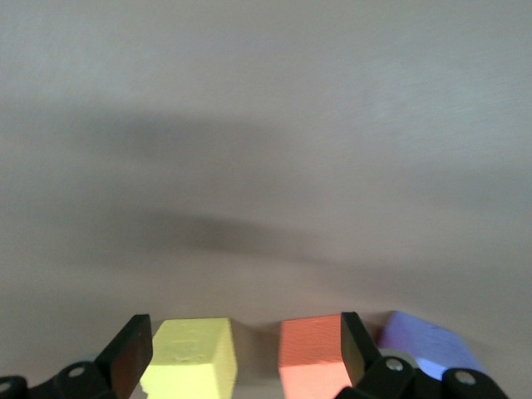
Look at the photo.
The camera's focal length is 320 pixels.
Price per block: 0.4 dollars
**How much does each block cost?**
0.4 dollars

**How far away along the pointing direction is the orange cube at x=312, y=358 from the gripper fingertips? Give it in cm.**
The remaining forward travel before the fingers are even with the orange cube at x=312, y=358 is 7.2 cm.

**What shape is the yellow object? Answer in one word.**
Cube

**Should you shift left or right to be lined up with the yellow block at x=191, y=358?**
To center on the yellow block at x=191, y=358, the arm must translate left.

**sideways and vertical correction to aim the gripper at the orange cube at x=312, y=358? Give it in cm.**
Before approaching the orange cube at x=312, y=358, the arm must first move 4.5 cm right and 7.0 cm down.

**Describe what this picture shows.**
A yellow, an orange and a blue-purple block sit on a plain greyish surface near two black gripper fingers at the bottom of the view.

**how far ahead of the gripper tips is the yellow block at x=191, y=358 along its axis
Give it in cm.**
Counting only the direction the gripper points, the yellow block at x=191, y=358 is ahead of the jaw tips by 8.1 cm.

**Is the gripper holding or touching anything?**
The gripper isn't clearly holding anything, though its black fingers are very close to the blocks and may be touching them.

